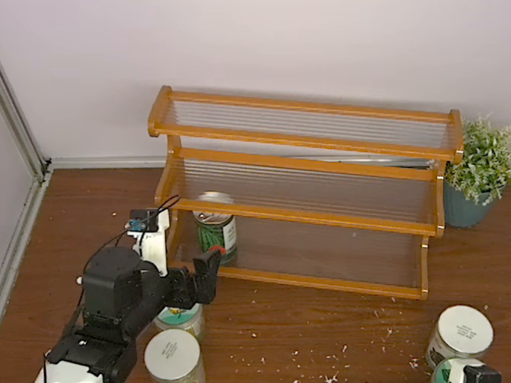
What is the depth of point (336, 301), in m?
1.012
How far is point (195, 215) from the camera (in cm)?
96.8
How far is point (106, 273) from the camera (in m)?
0.625
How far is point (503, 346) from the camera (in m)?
0.954
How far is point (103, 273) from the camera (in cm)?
62.5
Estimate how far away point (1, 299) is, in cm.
107.3
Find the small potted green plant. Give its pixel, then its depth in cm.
(493, 166), 98.1 cm
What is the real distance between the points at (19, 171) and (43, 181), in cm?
5.5
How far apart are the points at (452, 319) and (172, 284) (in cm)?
44.9
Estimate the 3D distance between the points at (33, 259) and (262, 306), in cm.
47.3
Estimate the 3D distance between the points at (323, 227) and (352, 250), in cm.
19.8
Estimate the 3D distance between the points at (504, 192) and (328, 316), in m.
0.401
